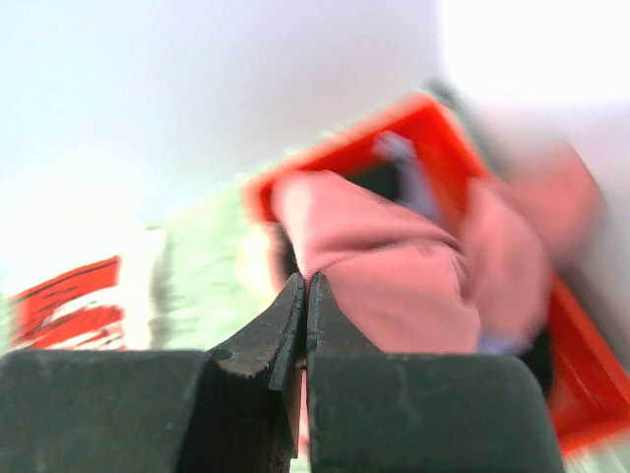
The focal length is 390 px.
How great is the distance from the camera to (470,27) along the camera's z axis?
0.426 meters

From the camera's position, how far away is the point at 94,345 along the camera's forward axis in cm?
58.4

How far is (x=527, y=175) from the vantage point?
45.5 cm

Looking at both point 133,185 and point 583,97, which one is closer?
point 583,97

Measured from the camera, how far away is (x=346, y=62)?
52.4 centimetres

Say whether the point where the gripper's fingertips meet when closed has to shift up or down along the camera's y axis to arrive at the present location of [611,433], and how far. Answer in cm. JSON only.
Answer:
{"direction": "down", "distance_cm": 16.4}

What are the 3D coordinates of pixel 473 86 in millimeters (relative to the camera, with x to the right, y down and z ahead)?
(191, -188, 487)

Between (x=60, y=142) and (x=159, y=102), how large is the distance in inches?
5.24

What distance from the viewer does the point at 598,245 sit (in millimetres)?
382

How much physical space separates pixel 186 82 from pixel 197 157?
0.142m

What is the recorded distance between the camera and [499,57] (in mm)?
395

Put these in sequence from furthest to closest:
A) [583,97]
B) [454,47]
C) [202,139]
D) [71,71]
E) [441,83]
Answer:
[441,83], [202,139], [454,47], [71,71], [583,97]

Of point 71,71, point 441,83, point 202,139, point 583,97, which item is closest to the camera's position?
point 583,97

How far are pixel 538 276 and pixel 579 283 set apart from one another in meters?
0.077

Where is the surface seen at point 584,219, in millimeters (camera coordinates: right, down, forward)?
(261, -15, 383)

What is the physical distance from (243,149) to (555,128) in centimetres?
42.4

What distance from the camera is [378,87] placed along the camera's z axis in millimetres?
590

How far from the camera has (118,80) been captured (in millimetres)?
430

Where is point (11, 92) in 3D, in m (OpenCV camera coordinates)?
(-0.326, -0.149, 0.400)

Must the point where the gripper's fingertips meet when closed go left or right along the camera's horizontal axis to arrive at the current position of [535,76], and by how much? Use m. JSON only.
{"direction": "right", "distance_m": 0.199}

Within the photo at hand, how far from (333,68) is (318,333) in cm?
50.5

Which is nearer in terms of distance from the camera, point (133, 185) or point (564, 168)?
point (564, 168)

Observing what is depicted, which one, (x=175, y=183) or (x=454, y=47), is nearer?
(x=454, y=47)

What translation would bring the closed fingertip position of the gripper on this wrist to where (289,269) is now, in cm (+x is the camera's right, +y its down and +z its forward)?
(-3.3, 2.2, 30.1)

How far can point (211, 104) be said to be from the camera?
507 millimetres

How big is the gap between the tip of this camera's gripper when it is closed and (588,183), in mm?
324

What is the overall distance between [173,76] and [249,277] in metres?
0.272
